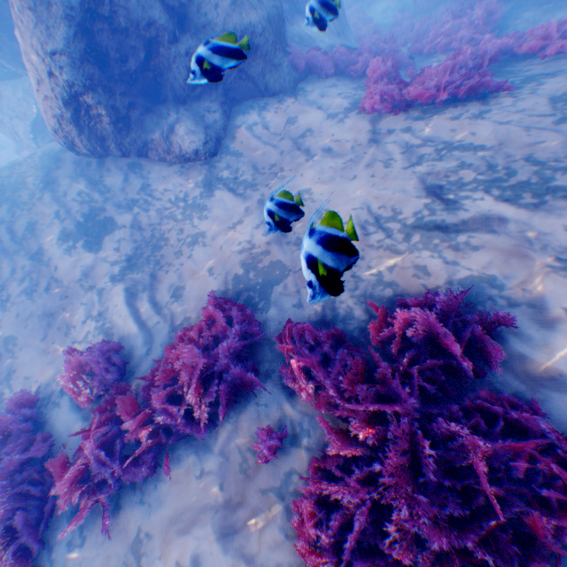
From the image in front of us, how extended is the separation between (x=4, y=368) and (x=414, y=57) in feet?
47.4

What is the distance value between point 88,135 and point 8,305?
472 cm

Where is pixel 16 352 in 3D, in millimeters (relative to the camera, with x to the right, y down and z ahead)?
(-6084, 1564, 6457)

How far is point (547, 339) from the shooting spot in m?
2.91

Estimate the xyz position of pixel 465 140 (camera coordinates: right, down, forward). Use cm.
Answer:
(313, -246, 488)

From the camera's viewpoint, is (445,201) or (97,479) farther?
(445,201)

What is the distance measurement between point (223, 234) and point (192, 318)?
6.50 feet

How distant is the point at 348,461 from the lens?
276 centimetres

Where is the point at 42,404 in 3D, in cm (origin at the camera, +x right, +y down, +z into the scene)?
(-459, 230, 539)

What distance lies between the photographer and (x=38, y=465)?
14.2ft

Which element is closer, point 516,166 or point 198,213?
point 516,166

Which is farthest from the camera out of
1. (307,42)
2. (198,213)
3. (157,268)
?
(307,42)

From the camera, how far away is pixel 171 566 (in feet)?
10.2

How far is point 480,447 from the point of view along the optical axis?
227 centimetres

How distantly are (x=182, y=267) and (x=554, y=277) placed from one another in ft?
19.3

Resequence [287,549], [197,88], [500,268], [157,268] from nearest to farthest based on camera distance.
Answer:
[287,549]
[500,268]
[157,268]
[197,88]

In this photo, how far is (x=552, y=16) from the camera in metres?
7.98

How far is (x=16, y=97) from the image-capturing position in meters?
13.1

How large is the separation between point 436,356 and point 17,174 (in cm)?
1238

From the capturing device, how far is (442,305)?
10.1 feet

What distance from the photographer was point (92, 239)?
7.38m

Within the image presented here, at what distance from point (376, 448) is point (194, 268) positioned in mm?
4515

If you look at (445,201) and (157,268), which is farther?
(157,268)
